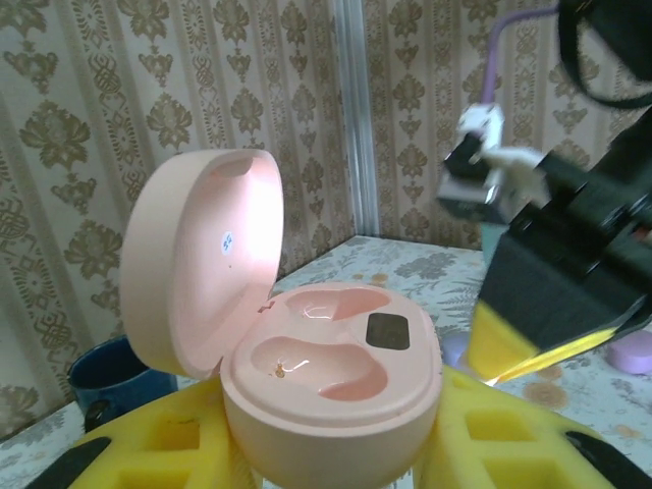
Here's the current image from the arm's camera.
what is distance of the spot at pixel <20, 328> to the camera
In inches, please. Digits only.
16.8
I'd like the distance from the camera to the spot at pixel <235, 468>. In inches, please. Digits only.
2.5
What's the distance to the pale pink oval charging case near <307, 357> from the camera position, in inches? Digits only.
2.6
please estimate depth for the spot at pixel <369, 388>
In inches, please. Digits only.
2.5
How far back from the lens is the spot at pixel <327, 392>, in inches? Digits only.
2.5
